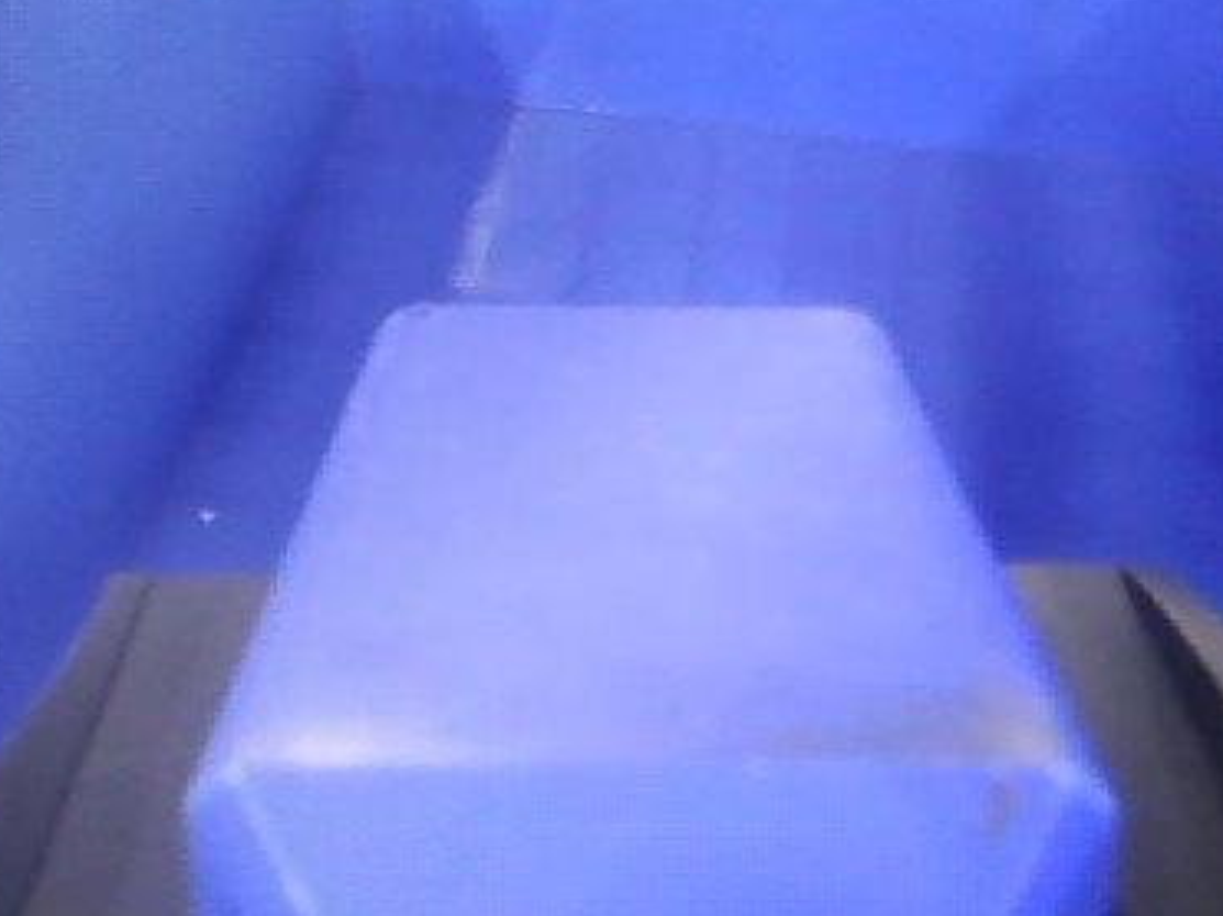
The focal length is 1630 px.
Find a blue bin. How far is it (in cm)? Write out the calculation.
Position in the image: (647, 752)
Opposite edges: (235, 695), (1056, 695)
Apparent size = 1056 − 235 = 821 px
True size ≈ 3.8 cm
Distance = focal length × true size / apparent size = 1630 × 3.8 / 821 = 7.5 cm
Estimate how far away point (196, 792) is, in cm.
7.1
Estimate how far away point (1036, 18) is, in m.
0.51
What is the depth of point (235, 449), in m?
0.43
